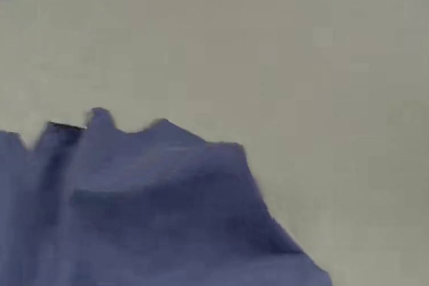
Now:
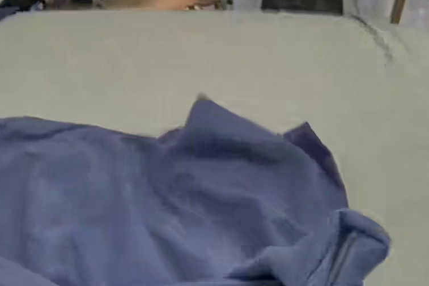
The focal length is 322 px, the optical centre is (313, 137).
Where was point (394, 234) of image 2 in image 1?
out of view
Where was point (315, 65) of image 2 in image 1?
[421, 42]
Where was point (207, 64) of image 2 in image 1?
[280, 30]
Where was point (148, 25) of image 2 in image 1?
out of view
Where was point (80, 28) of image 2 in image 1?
out of view
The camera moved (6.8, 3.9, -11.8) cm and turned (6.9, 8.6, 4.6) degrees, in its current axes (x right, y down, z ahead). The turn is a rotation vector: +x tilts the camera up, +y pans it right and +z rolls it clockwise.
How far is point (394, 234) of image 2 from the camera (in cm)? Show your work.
In image 1: out of view, so can't triangulate
Depth by eye: about 27.2 cm
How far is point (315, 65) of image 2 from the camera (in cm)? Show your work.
In image 1: (421, 42)
Lens distortion: too large to triangulate
Depth by eye: about 54.8 cm
